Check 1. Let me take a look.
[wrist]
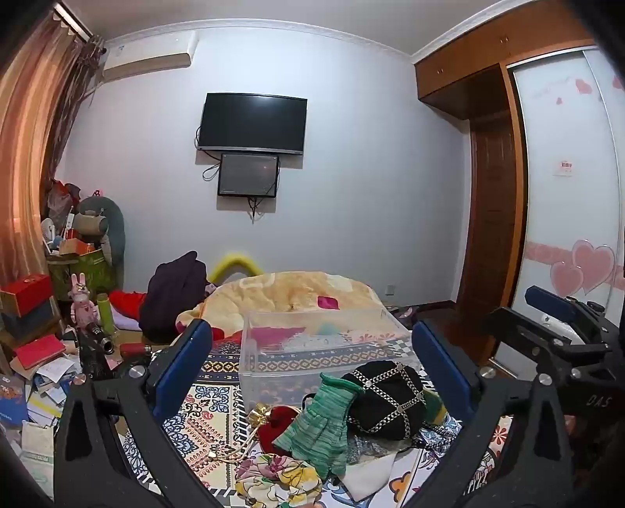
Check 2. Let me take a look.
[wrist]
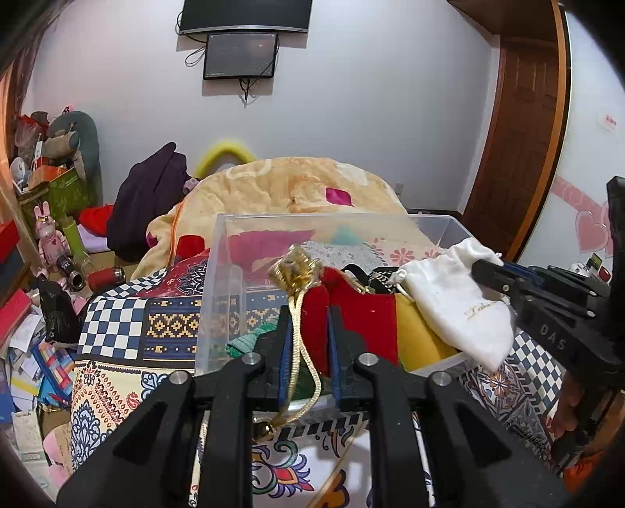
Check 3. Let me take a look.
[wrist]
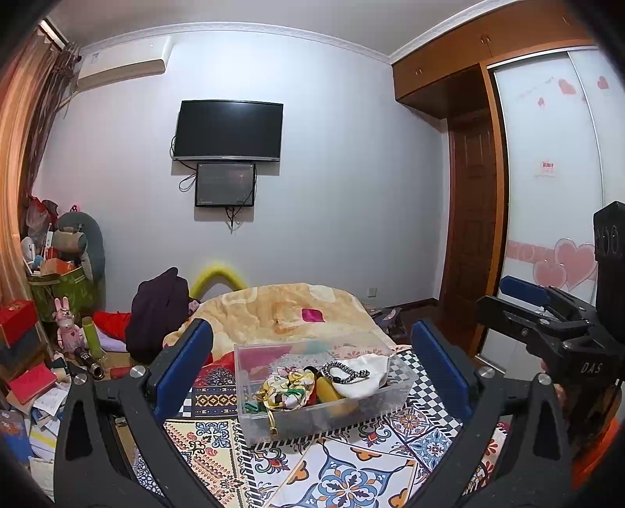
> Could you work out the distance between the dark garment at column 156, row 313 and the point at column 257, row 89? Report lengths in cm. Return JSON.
{"result_cm": 160.7}
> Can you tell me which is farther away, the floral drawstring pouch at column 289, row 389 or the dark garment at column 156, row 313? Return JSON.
{"result": "dark garment"}
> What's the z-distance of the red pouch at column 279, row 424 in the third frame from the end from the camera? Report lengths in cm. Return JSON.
{"result_cm": 22.3}
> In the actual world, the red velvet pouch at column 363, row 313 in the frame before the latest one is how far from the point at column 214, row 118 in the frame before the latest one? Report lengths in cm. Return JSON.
{"result_cm": 146.0}
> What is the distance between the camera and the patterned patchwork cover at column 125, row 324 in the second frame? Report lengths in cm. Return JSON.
{"result_cm": 17.3}
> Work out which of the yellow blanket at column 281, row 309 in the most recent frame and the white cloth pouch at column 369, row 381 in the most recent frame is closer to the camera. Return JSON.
{"result": "white cloth pouch"}
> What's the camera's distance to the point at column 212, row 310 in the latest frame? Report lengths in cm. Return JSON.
{"result_cm": 86.8}
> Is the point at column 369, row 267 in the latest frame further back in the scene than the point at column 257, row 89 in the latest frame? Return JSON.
{"result": true}
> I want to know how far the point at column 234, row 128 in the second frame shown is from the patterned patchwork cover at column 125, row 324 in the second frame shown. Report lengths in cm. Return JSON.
{"result_cm": 137.5}
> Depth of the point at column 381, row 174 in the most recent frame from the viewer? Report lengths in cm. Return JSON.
{"result_cm": 191.7}
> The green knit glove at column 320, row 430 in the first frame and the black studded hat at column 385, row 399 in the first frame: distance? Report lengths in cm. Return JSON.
{"result_cm": 7.7}
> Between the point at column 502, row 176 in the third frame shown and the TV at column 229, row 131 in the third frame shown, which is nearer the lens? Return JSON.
{"result": "point at column 502, row 176 in the third frame shown"}
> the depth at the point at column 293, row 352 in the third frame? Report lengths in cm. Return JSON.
{"result_cm": 40.3}
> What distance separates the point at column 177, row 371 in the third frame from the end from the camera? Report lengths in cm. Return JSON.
{"result_cm": 7.1}
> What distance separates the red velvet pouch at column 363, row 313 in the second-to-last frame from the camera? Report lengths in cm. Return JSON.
{"result_cm": 13.4}
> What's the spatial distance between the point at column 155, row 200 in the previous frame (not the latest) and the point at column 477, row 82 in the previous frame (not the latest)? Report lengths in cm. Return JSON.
{"result_cm": 246.8}
